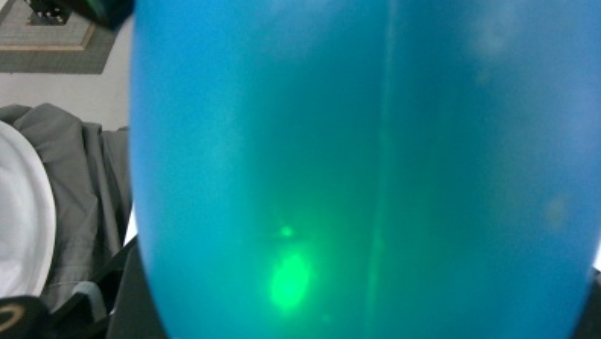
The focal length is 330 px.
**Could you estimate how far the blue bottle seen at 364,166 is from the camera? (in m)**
Roughly 0.051 m.

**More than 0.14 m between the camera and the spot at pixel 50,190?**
Yes.

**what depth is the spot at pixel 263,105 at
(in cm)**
Roughly 5.0 cm.

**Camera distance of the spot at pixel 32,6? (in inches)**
Roughly 53.9 in.

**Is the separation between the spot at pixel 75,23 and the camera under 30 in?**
No.

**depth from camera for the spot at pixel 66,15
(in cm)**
Roughly 140.2 cm.

